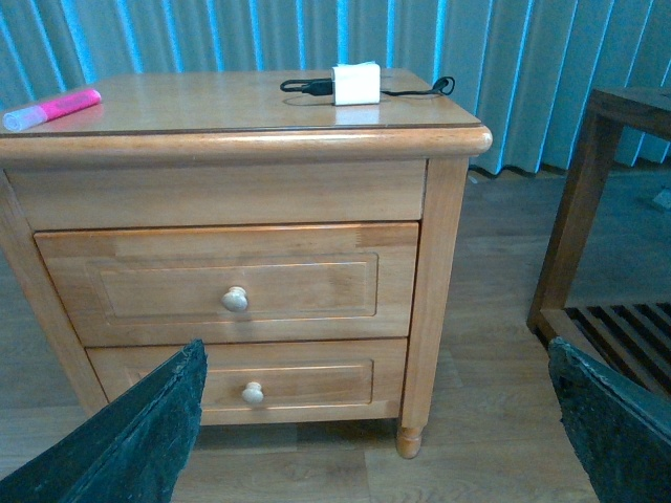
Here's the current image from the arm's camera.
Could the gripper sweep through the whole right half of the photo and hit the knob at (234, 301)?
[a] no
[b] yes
a
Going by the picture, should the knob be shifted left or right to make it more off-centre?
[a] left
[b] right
a
